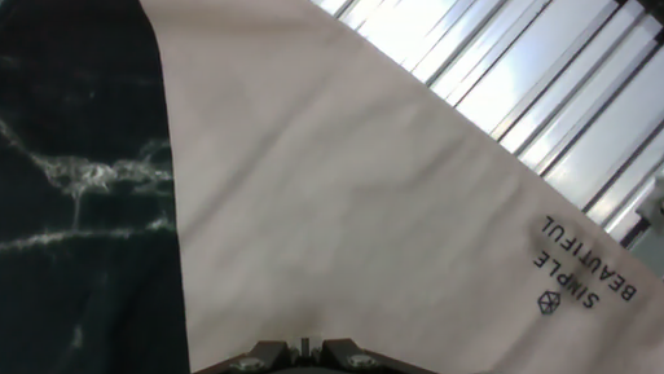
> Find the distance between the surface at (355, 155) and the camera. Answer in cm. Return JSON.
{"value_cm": 41.0}
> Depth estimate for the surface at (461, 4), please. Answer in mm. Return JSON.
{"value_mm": 412}
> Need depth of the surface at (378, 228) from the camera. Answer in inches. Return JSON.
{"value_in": 16.3}
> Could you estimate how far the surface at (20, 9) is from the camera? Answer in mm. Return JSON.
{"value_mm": 390}
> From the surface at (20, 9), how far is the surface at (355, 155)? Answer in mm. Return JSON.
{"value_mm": 247}
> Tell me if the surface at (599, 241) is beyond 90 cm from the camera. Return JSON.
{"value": false}
